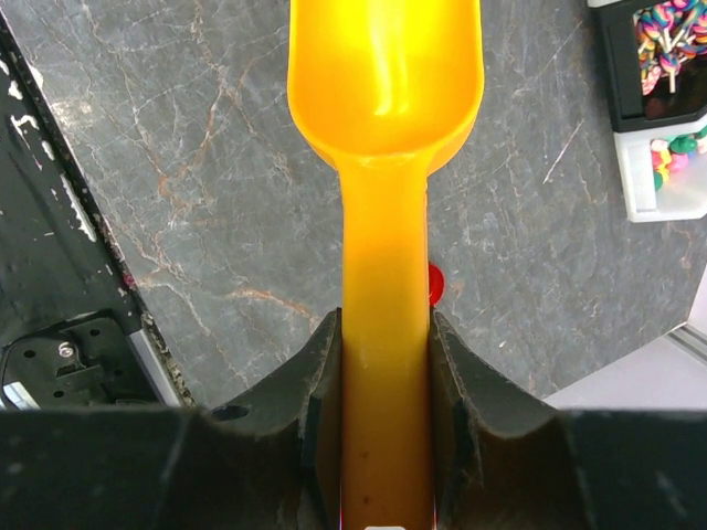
camera depth of the yellow scoop seen at (384,99) (cm)	14.8
Distance (point (410,109), the yellow scoop seen at (384,99)) (cm)	0.9
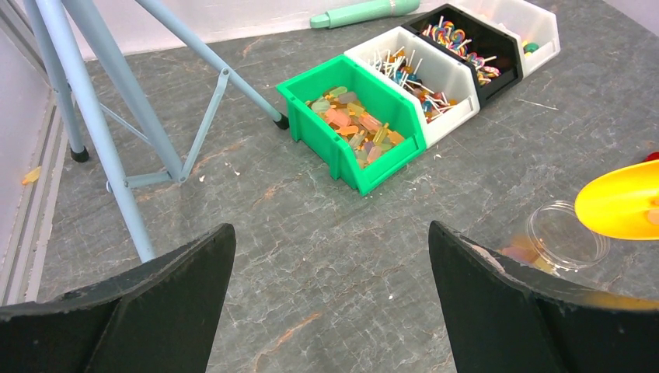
camera depth of point (437,109) (cm)	51.6
Distance (point (40,209), point (617,61)) (cm)	97.3
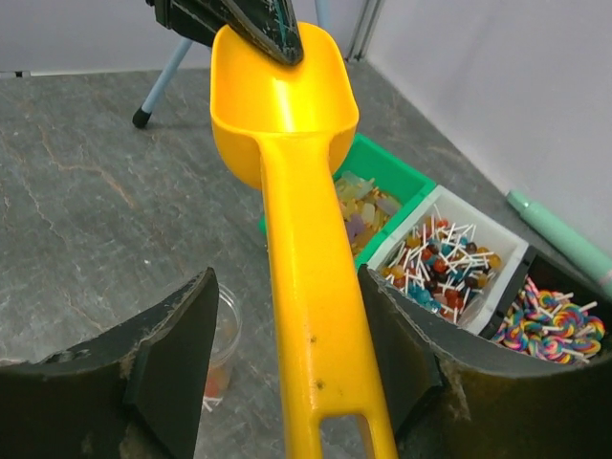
camera depth of the white lollipop bin seen at (448,263) (cm)	47.1
Distance (the scoop seen at (300,192), the white lollipop bin seen at (448,263)) (cm)	37.7
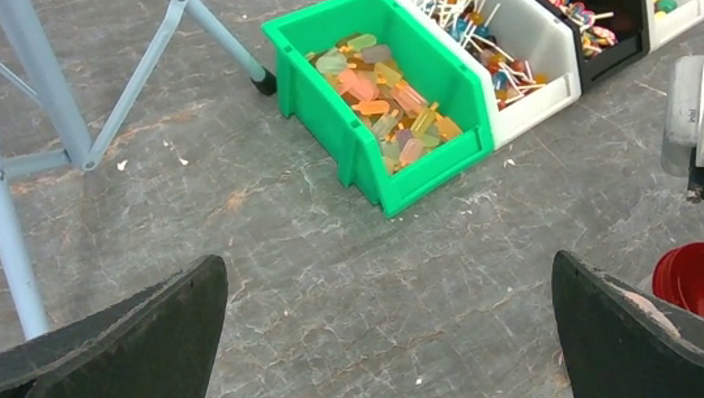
camera depth of point (50,88) (cm)	36.5
Distance (the green bin seen at (387,103), point (157,168)) (cm)	20.3
